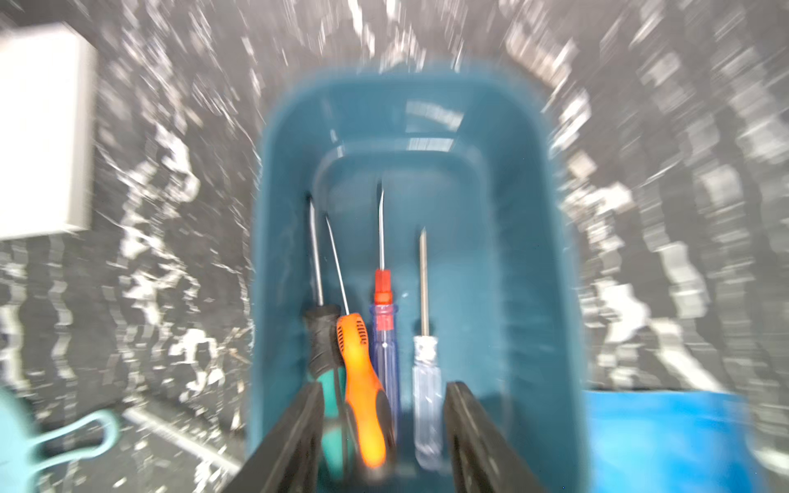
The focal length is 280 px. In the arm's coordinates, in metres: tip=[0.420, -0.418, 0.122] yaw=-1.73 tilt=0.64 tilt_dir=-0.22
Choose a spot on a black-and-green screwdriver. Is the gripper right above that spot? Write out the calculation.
Black-and-green screwdriver: pixel (321, 341)
Going straight down, the gripper lands at: (379, 346)
Gap right in the image ≈ -0.037 m
Gap up in the image ≈ 0.005 m
Image right, in the arm's axes = (cos(yaw), sin(yaw)) = (cos(-1.73), sin(-1.73)) = (-0.159, -0.987)
Image up, in the arm's axes = (-sin(yaw), cos(yaw)) = (0.987, -0.159)
Move = gap right · image right + gap up · image up = -0.037 · (-0.159, -0.987) + 0.005 · (0.987, -0.159) = (0.011, 0.036) m
Goal = tip + move = (0.420, -0.418) + (0.011, 0.036) = (0.431, -0.382) m
Length of the move = √(0.011² + 0.036²) = 0.038 m
Lined up (within 0.02 m)? 0.038 ≥ 0.02, so no
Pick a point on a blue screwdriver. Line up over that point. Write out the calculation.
Blue screwdriver: pixel (385, 354)
Going straight down, the gripper lands at: (379, 346)
Gap right in the image ≈ 0.004 m
Gap up in the image ≈ -0.004 m
Image right, in the arm's axes = (cos(yaw), sin(yaw)) = (cos(-1.73), sin(-1.73)) = (-0.159, -0.987)
Image up, in the arm's axes = (-sin(yaw), cos(yaw)) = (0.987, -0.159)
Move = gap right · image right + gap up · image up = 0.004 · (-0.159, -0.987) + (-0.004) · (0.987, -0.159) = (-0.005, -0.003) m
Goal = tip + move = (0.420, -0.418) + (-0.005, -0.003) = (0.415, -0.421) m
Length of the move = √((-0.005)² + (-0.003)²) = 0.006 m
Lined up to begin with (within 0.02 m)? 0.006 < 0.02, so yes
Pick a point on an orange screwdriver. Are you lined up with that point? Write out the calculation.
Orange screwdriver: pixel (363, 384)
Going straight down, the gripper lands at: (379, 346)
Gap right in the image ≈ -0.010 m
Gap up in the image ≈ -0.018 m
Image right, in the arm's axes = (cos(yaw), sin(yaw)) = (cos(-1.73), sin(-1.73)) = (-0.159, -0.987)
Image up, in the arm's axes = (-sin(yaw), cos(yaw)) = (0.987, -0.159)
Move = gap right · image right + gap up · image up = -0.010 · (-0.159, -0.987) + (-0.018) · (0.987, -0.159) = (-0.016, 0.013) m
Goal = tip + move = (0.420, -0.418) + (-0.016, 0.013) = (0.404, -0.405) m
Length of the move = √((-0.016)² + 0.013²) = 0.021 m
Lined up (within 0.02 m)? 0.021 ≥ 0.02, so no
